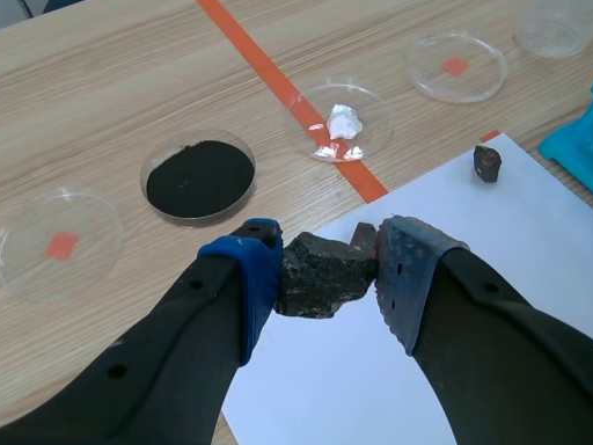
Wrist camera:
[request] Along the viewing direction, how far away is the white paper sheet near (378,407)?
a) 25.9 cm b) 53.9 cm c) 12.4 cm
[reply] a)
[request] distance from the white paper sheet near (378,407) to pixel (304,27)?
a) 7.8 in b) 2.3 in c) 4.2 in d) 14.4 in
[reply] d)
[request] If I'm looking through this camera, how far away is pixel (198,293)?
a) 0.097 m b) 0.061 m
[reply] a)
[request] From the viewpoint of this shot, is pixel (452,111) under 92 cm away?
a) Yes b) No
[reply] a)
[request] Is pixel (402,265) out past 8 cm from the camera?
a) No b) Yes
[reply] b)
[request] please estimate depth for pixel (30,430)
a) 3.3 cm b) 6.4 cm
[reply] b)
